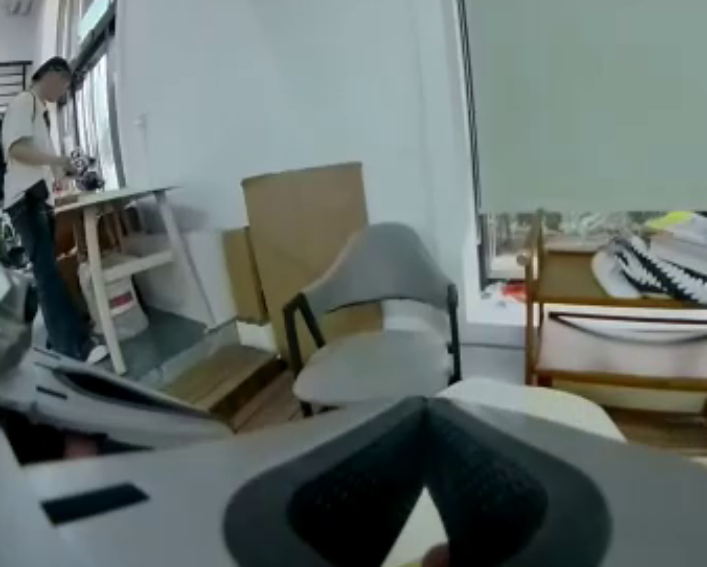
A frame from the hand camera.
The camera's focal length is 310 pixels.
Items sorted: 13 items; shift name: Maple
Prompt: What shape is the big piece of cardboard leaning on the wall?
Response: It is roughly rectangular.

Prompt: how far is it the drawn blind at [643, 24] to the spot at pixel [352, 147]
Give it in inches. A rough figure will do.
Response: 44 inches

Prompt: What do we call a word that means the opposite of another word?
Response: It is called an antonym.

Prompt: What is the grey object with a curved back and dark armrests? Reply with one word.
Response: Chair

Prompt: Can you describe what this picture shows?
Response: A gripper's dark jaws are in the foreground of a bright room with a grey chair, cardboard against the wall, a wooden shelf by a window, and a person standing at a table on the left.

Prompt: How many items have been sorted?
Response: 13 items have been sorted.

